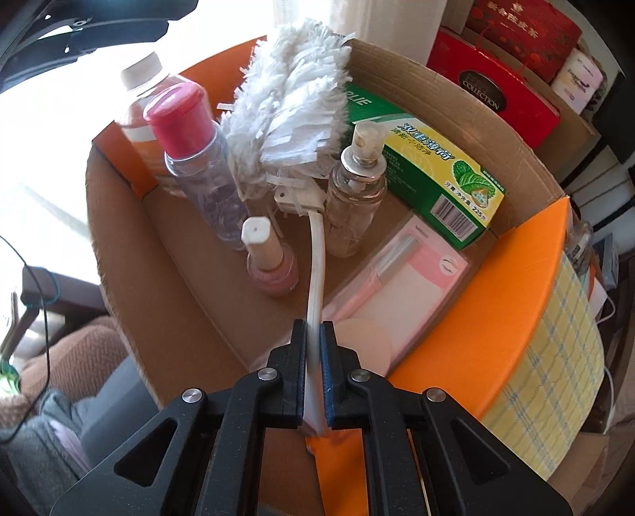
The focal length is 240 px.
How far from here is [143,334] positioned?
3.42 inches

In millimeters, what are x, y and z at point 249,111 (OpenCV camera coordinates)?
(-39, -97, 133)

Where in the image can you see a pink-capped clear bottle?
[195, 159]

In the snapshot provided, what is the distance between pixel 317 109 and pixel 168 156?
0.279 feet

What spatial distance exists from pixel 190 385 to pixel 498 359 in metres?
0.13

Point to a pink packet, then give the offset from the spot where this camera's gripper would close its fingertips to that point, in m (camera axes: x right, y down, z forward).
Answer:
(405, 278), offset (0.068, -0.026, 0.040)

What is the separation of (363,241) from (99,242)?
174mm

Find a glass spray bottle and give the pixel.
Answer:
(357,191)

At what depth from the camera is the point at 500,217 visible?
166mm

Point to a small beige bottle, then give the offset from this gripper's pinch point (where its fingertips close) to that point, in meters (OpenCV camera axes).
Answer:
(266, 258), offset (-0.023, -0.039, -0.008)

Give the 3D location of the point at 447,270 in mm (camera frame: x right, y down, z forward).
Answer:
(106, 5, 170)

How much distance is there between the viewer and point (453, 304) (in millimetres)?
164

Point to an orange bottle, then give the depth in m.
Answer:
(139, 111), 0.111 m

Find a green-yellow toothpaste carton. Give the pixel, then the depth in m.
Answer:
(437, 179), 0.148 m

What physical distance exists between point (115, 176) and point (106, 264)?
132 millimetres

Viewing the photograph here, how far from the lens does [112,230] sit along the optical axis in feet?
0.37

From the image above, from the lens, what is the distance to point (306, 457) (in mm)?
110

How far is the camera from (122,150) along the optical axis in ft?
0.52

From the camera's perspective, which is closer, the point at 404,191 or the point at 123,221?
the point at 123,221

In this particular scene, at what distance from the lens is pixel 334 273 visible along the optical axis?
17.4 centimetres

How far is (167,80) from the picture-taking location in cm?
10.6

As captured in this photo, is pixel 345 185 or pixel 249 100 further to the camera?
pixel 249 100

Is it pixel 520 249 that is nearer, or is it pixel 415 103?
pixel 520 249
